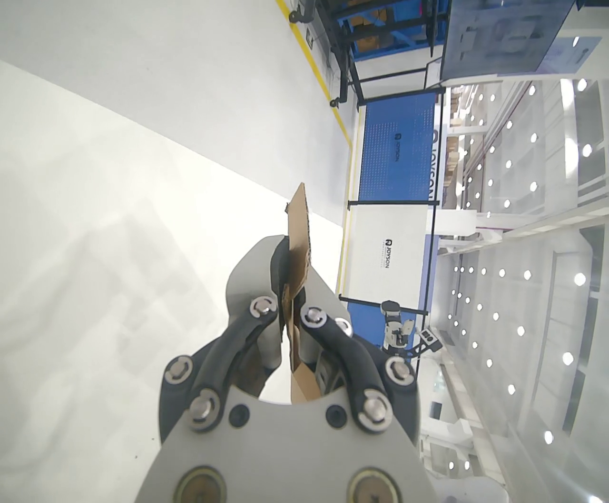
Is point (x=428, y=111) nearer to the camera than point (x=525, y=243), or the other way round? Point (x=428, y=111).
Nearer to camera: point (x=270, y=270), or point (x=411, y=95)? That's point (x=270, y=270).
Let me check the distance from point (x=525, y=243) to point (x=184, y=359). Close to 603 cm.
I want to know how far point (x=525, y=179) is from the camera. It's about 379 cm away.
Distance of point (x=184, y=359) from the lens? Its depth is about 7 cm.
Tell me how far into the scene point (x=503, y=351) sits, measured from the camera. About 441 cm.
So how far is point (x=270, y=270) from point (x=411, y=95)? I get 410 cm.
Please compute the straight-line distance between point (x=428, y=111) and point (x=503, y=351). It comes to 489 cm.
